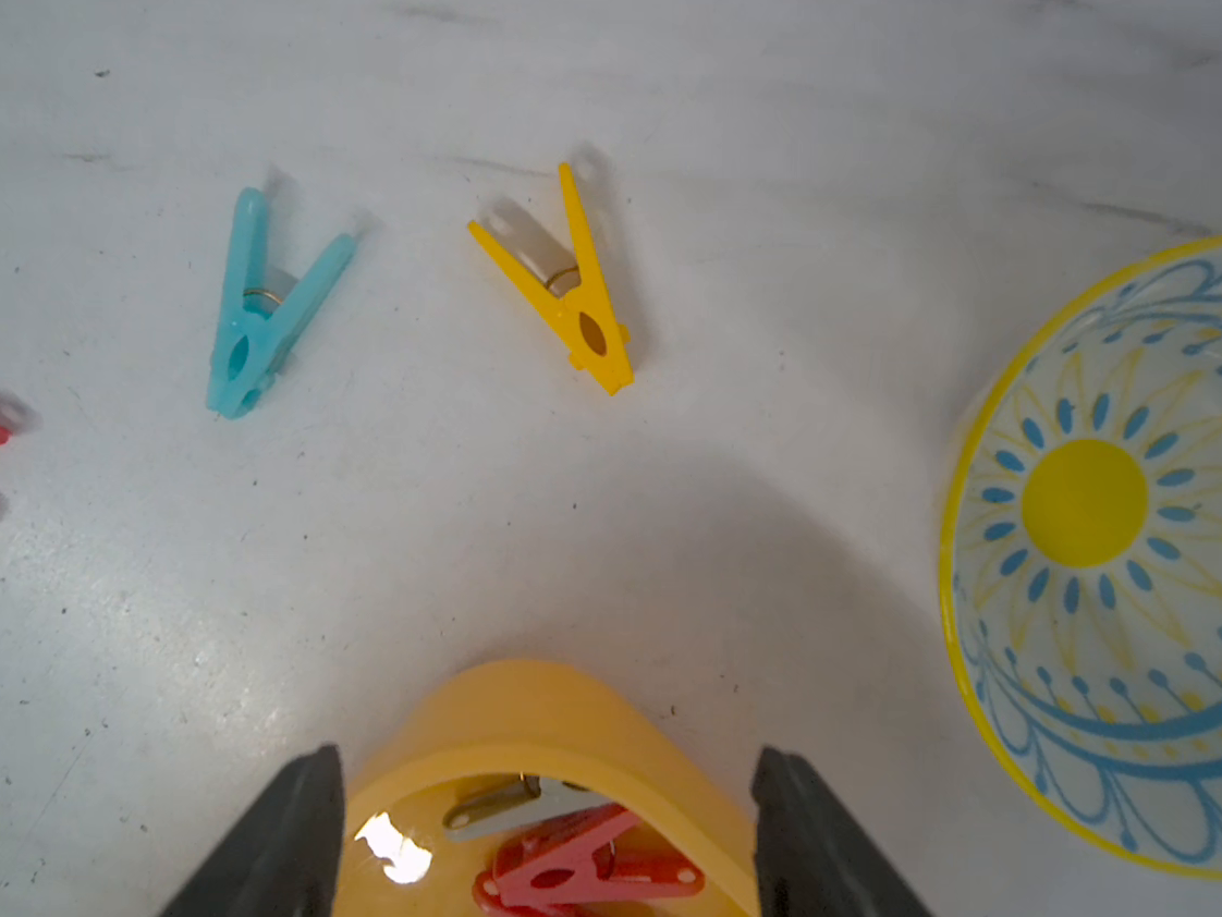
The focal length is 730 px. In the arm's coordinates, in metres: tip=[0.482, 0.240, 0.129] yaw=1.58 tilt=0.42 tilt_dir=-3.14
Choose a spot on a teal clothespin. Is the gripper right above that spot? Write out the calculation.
Teal clothespin: at (265, 321)
Where the gripper would land: (554, 556)
Offset right in the image ~ -0.077 m
Offset up in the image ~ 0.060 m
Image right, in the arm's axes = (cos(yaw), sin(yaw)) = (cos(1.58), sin(1.58)) = (-0.009, 1.000)
Image up, in the arm's axes = (-sin(yaw), cos(yaw)) = (-1.000, -0.009)
Move = offset right * image right + offset up * image up = -0.077 * (-0.009, 1.000) + 0.060 * (-1.000, -0.009) = (-0.059, -0.078) m
Goal = tip + move = (0.482, 0.240) + (-0.059, -0.078) = (0.423, 0.162) m
Length of the move = sqrt((-0.059)**2 + (-0.078)**2) = 0.098 m
Lined up (within 0.02 m)? 0.098 >= 0.02, so no
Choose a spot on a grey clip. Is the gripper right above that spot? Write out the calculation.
Grey clip: at (534, 798)
Where the gripper would land: (554, 556)
Offset right in the image ~ -0.006 m
Offset up in the image ~ -0.059 m
Image right, in the arm's axes = (cos(yaw), sin(yaw)) = (cos(1.58), sin(1.58)) = (-0.009, 1.000)
Image up, in the arm's axes = (-sin(yaw), cos(yaw)) = (-1.000, -0.009)
Move = offset right * image right + offset up * image up = -0.006 * (-0.009, 1.000) + (-0.059) * (-1.000, -0.009) = (0.059, -0.005) m
Goal = tip + move = (0.482, 0.240) + (0.059, -0.005) = (0.541, 0.235) m
Length of the move = sqrt(0.059**2 + (-0.005)**2) = 0.059 m
Lined up (within 0.02 m)? 0.059 >= 0.02, so no
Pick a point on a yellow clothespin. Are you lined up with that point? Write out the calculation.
Yellow clothespin: at (577, 313)
Where the gripper would land: (554, 556)
Offset right in the image ~ 0.006 m
Offset up in the image ~ 0.062 m
Image right, in the arm's axes = (cos(yaw), sin(yaw)) = (cos(1.58), sin(1.58)) = (-0.009, 1.000)
Image up, in the arm's axes = (-sin(yaw), cos(yaw)) = (-1.000, -0.009)
Move = offset right * image right + offset up * image up = 0.006 * (-0.009, 1.000) + 0.062 * (-1.000, -0.009) = (-0.062, 0.005) m
Goal = tip + move = (0.482, 0.240) + (-0.062, 0.005) = (0.420, 0.245) m
Length of the move = sqrt((-0.062)**2 + 0.005**2) = 0.062 m
Lined up (within 0.02 m)? 0.062 >= 0.02, so no
